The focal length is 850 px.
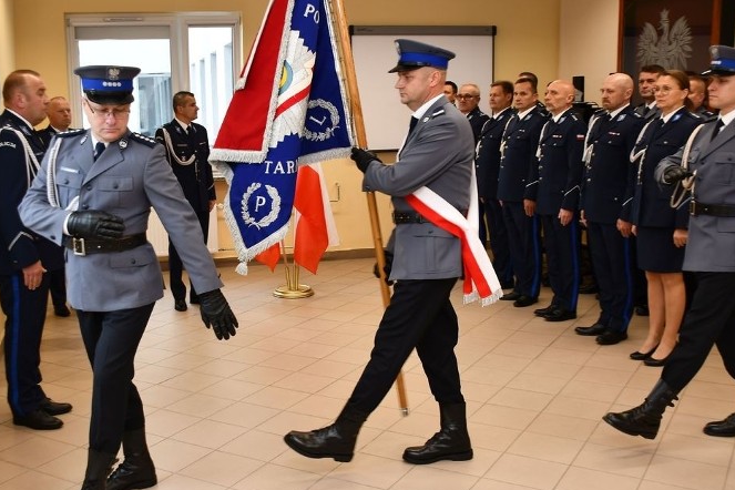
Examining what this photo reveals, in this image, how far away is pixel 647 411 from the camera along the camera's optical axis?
3573mm

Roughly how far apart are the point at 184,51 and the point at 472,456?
5851mm

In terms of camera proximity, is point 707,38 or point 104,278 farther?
point 707,38

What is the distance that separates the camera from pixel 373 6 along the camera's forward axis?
8.52m

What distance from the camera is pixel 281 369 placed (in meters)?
4.85

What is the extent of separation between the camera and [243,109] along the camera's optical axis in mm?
3527

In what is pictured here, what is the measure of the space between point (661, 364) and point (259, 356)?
7.65 feet

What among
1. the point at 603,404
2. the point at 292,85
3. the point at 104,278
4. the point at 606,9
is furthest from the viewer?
the point at 606,9

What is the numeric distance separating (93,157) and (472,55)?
21.4 ft

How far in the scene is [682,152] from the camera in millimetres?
4005

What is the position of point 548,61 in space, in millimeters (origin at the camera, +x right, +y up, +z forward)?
(1929, 1962, 9130)

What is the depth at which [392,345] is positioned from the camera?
3285 mm

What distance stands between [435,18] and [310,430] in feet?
19.2

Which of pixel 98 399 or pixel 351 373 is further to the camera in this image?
pixel 351 373

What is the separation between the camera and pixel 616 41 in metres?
8.00

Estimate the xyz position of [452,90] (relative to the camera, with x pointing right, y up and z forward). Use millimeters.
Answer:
(731, 1329, 7303)

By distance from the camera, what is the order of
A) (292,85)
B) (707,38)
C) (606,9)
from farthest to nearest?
(606,9)
(707,38)
(292,85)

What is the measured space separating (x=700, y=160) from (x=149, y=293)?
2.38 meters

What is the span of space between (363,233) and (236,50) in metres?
2.24

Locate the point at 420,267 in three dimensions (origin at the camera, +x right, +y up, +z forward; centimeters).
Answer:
(20, -9, 326)

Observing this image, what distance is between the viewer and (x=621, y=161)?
537cm

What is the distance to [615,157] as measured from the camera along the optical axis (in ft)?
17.6

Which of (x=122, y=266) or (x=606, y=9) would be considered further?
(x=606, y=9)
